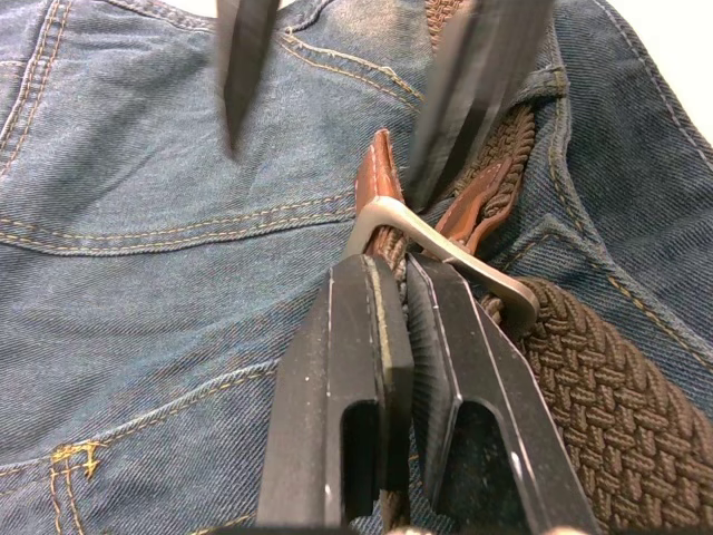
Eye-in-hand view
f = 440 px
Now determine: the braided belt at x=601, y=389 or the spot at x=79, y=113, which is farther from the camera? spot at x=79, y=113
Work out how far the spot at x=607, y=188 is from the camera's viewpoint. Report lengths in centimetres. 14
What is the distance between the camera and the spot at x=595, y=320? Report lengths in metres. 0.09
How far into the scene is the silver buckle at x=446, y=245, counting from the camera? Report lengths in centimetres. 9
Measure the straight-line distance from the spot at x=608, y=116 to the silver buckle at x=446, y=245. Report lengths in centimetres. 9
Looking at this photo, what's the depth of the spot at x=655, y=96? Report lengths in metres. 0.14
